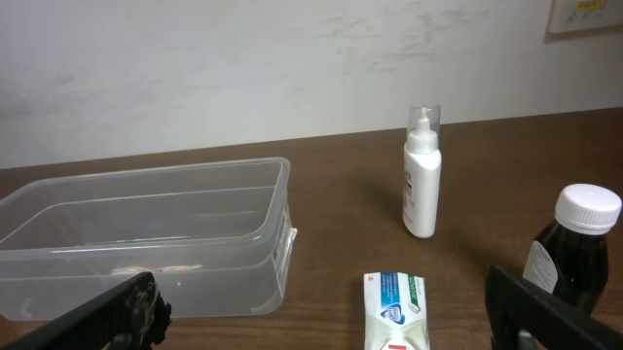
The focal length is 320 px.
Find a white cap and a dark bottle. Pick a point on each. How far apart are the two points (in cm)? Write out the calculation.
White cap: at (589, 203), depth: about 19.2 cm
Dark bottle: at (568, 259), depth: about 21.0 cm
Gap across the image: about 3.9 cm
Depth gap = 21.0 - 19.2 = 1.8 cm
Total distance = sqrt(gap across the image^2 + depth gap^2) = sqrt(3.9^2 + 1.8^2) = 4.3 cm
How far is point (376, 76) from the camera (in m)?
0.563
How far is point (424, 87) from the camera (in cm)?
56.5
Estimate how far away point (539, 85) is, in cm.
54.8
